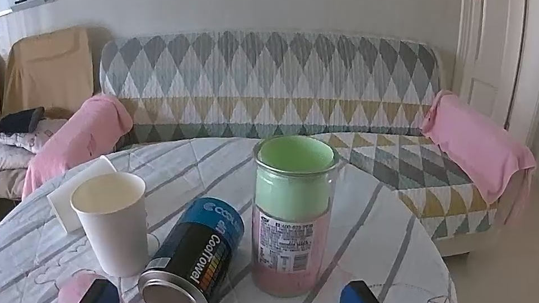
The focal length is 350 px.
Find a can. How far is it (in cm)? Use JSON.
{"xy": [179, 283], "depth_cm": 25.5}
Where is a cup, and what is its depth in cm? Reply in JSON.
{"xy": [111, 223], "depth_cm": 28.4}
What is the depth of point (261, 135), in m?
1.442
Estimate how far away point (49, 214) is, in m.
0.421
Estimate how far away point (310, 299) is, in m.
0.298
